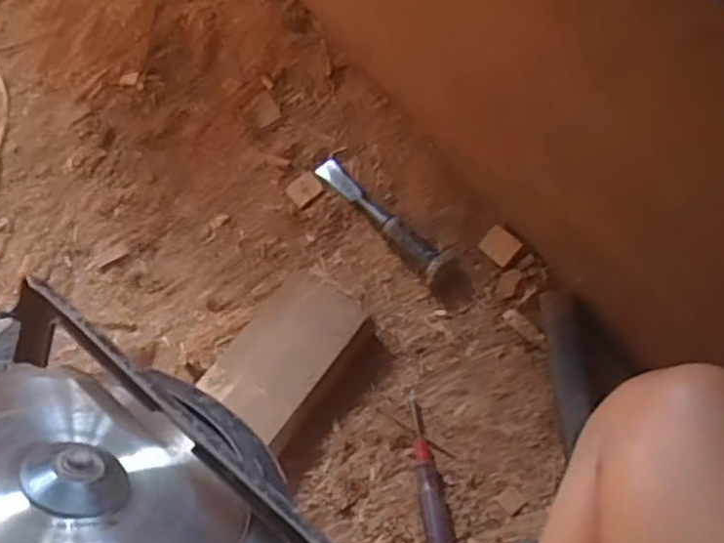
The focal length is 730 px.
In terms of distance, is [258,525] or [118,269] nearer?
[258,525]

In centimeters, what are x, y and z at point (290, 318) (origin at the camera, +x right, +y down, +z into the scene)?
(-8.3, 5.5, 81.8)

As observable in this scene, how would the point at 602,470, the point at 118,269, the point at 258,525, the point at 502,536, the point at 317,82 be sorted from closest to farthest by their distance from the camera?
the point at 258,525 → the point at 602,470 → the point at 502,536 → the point at 118,269 → the point at 317,82

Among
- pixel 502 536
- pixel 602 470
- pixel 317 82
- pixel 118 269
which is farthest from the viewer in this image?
pixel 317 82

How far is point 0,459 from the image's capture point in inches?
11.61

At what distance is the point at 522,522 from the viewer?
2.505ft

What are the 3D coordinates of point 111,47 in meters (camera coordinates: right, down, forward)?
(-0.385, -0.341, 1.102)

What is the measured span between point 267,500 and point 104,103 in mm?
888

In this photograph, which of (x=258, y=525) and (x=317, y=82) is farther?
(x=317, y=82)

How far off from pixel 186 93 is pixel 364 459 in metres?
0.599

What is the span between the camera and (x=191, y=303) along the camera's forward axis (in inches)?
34.92

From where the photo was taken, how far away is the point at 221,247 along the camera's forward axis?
93.2cm

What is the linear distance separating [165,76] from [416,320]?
1.755 ft

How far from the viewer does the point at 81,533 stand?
0.283 meters

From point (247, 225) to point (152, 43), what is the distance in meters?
0.369

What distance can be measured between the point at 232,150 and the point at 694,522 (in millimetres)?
747

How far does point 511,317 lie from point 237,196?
391 mm

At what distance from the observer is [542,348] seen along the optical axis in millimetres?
839

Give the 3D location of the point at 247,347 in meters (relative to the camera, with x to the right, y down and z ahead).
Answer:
(-0.129, 0.085, 0.804)

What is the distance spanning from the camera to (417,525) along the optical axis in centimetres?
74.7

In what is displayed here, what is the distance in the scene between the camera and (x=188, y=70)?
3.534 feet

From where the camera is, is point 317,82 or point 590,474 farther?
point 317,82

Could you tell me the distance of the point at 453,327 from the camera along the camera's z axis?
867 mm
